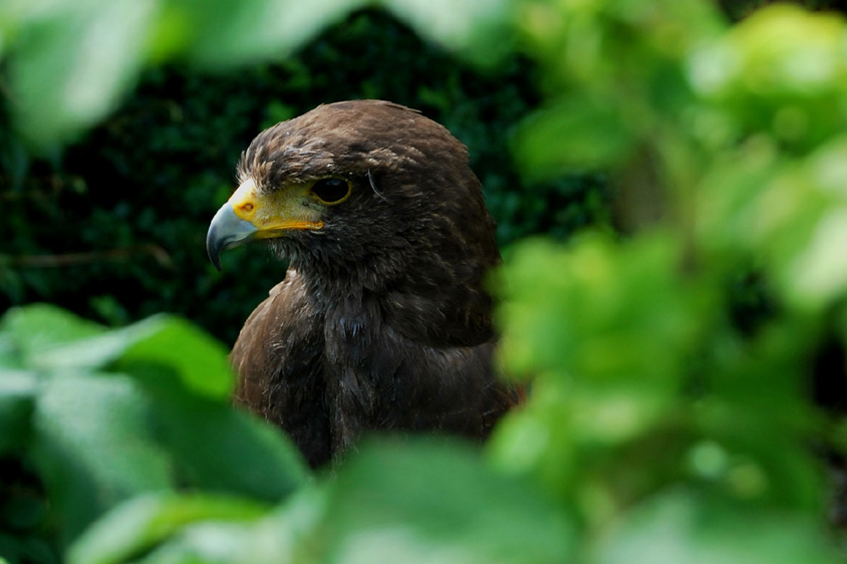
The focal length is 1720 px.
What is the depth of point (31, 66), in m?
0.416
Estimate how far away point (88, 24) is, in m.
0.418
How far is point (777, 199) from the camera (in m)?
0.402
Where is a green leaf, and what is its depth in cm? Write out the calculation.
Location: (442, 533)
Edge pixels: (325, 513), (578, 553)
Apparent size = sqrt((578 - 325)^2 + (553 - 513)^2) = 256 px
Physical size ≈ 6.0 cm
Depth = focal length * physical size / apparent size = 1720 * 6.0 / 256 = 40.3 cm
